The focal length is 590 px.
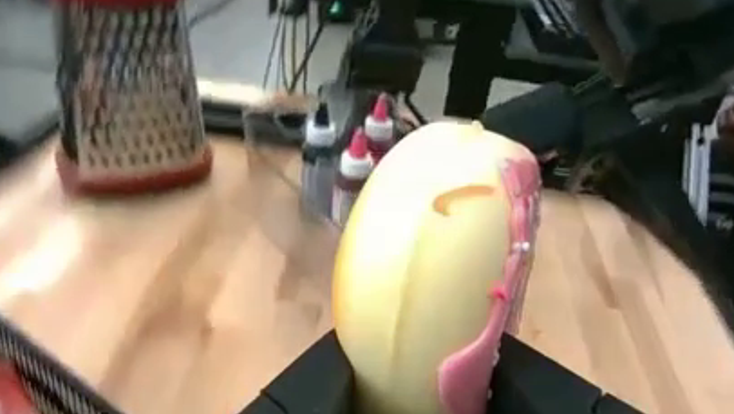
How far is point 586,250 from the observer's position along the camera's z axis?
611 millimetres

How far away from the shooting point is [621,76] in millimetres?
236

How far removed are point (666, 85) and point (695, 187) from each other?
0.48m

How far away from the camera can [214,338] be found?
1.450 ft

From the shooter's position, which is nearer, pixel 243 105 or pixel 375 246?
pixel 375 246

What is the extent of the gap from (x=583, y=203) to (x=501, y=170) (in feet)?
2.13

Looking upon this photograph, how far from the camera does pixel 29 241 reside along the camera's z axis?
0.51 metres

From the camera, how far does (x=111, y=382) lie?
0.40m

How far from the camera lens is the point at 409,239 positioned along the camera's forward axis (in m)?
0.08

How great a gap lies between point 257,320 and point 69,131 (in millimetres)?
274

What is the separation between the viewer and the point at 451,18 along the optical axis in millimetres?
1030

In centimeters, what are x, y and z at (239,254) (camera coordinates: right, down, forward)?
(-11.7, 4.4, 53.5)

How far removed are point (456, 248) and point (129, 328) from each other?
41.6 cm

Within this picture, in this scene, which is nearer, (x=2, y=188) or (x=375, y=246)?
(x=375, y=246)

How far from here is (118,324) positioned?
1.448 feet

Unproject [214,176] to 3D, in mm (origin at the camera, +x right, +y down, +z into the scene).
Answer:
(-169, -33, 649)

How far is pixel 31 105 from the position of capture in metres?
2.76

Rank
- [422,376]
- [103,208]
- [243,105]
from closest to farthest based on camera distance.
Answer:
[422,376] → [103,208] → [243,105]

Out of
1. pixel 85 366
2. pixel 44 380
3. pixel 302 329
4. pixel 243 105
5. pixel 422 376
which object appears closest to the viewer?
pixel 422 376

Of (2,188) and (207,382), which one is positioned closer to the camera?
(207,382)

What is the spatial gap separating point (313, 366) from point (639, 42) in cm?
20.2

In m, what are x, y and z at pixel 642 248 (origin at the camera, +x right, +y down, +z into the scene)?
(0.296, 0.045, 0.628)
